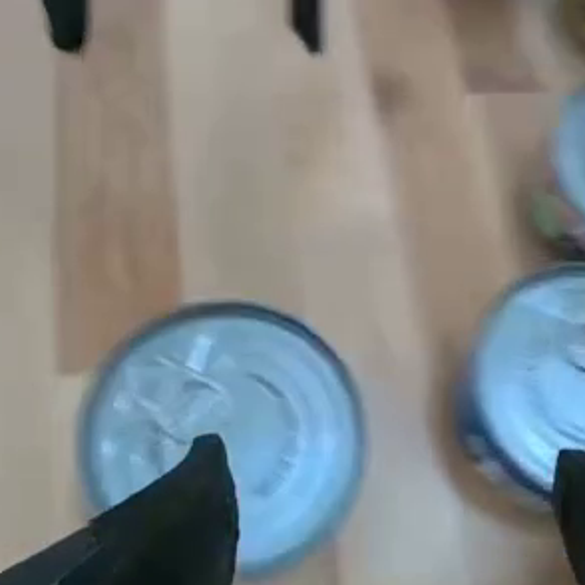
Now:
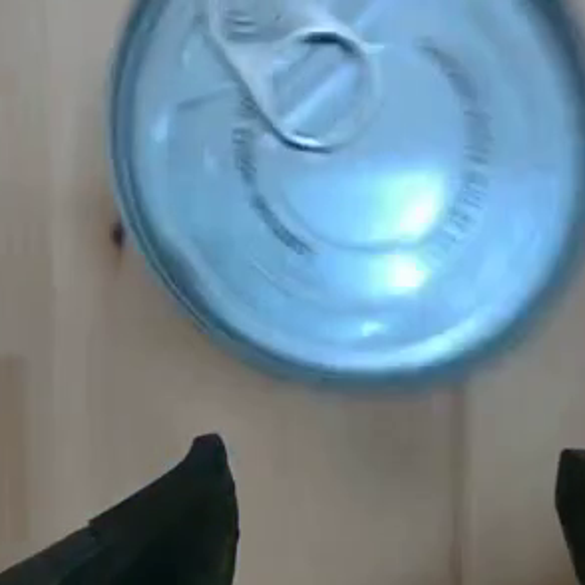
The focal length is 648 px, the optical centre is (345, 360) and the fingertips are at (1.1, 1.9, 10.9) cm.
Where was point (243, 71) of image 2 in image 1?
[150, 409]
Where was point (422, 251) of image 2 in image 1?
[265, 487]
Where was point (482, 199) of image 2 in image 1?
[297, 451]
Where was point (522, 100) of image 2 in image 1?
[311, 392]
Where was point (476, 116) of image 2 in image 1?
[286, 406]
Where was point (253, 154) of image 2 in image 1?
[160, 451]
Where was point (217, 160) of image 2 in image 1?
[139, 457]
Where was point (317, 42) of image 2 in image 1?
[190, 387]
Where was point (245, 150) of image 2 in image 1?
[155, 449]
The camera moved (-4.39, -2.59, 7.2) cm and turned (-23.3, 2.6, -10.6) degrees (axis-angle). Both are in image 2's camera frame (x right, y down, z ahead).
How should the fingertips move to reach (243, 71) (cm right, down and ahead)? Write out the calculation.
In image 1: (150, 409)
Lens distortion: small
Corrected for the turn = (150, 409) rotated by (23.3, -2.6, 10.6) degrees = (123, 93)
Shift in x = 123 − 243 = -120 px
Pixels from centre = 123 − 345 = -222 px
Depth = (focal length × move right − pixels from centre × move ahead) ÷ shift = (648 × (-4.39) − (-222) × 7.2) ÷ (-120) = (-2844.72 − (-1598.4)) ÷ (-120) = -1246.32 ÷ (-120) = 10.4 cm
Right of the camera = (x − centre x) × depth ÷ focal length = (243 − 345) × 10.4 ÷ 648 = -1.6 cm
Down from the camera = (y − centre y) × depth ÷ focal length = (71 − 360) × 10.4 ÷ 648 = -4.6 cm
From the fingertips = (right, down, depth) − fingertips = (-1.6, -4.6, 10.4) − (1.1, 1.9, 10.9) = (-2.7, -6.5, -0.5) cm
Would closing now pinch that exact spot? no
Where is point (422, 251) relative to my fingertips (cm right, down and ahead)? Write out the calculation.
In image 1: (265, 487)
Lens distortion: small
Corrected for the turn = (265, 487) rotated by (23.3, -2.6, 10.6) degrees = (236, 201)
Shift in x = 236 − 422 = -186 px
Pixels from centre = 236 − 345 = -109 px
Depth = (focal length × move right − pixels from centre × move ahead) ÷ shift = (648 × (-4.39) − (-109) × 7.2) ÷ (-186) = (-2844.72 − (-784.8)) ÷ (-186) = -2059.92 ÷ (-186) = 11.1 cm
Right of the camera = (x − centre x) × depth ÷ focal length = (422 − 345) × 11.1 ÷ 648 = 1.3 cm
Down from the camera = (y − centre y) × depth ÷ focal length = (251 − 360) × 11.1 ÷ 648 = -1.9 cm
From the fingertips = (right, down, depth) − fingertips = (1.3, -1.9, 11.1) − (1.1, 1.9, 10.9) = (0.2, -3.8, 0.2) cm
Would closing now pinch that exact spot? no
